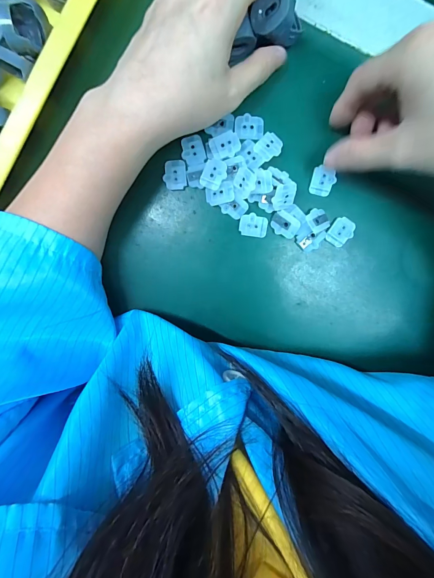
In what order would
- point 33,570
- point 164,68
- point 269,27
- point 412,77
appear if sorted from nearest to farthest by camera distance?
point 33,570 < point 412,77 < point 164,68 < point 269,27

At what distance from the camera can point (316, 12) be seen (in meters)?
0.212

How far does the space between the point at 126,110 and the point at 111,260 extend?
109 millimetres

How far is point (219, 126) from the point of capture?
0.223 meters

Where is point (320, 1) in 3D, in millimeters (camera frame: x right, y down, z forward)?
(75, -208, 211)

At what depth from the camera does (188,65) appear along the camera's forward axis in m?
0.166

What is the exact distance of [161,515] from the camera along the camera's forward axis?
0.491 ft

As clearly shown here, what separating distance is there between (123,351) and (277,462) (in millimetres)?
111

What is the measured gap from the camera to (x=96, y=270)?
212 millimetres

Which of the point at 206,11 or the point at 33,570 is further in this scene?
the point at 206,11

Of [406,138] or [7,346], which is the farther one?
[7,346]

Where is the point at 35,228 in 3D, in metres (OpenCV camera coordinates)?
(-0.109, -0.036, 0.181)

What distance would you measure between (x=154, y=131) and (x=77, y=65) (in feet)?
0.346

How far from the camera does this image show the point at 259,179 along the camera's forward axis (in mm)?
214

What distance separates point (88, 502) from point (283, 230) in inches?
7.78

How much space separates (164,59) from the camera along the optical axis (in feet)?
0.541

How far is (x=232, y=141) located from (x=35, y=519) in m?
0.234

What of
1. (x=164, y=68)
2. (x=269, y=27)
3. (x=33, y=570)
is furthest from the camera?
(x=269, y=27)

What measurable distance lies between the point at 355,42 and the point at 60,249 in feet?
0.828

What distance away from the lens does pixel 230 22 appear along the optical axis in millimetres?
163

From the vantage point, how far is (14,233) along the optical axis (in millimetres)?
180

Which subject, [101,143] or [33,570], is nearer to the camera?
[33,570]

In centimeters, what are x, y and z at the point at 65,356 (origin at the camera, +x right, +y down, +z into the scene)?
(-10.1, 4.5, 20.7)
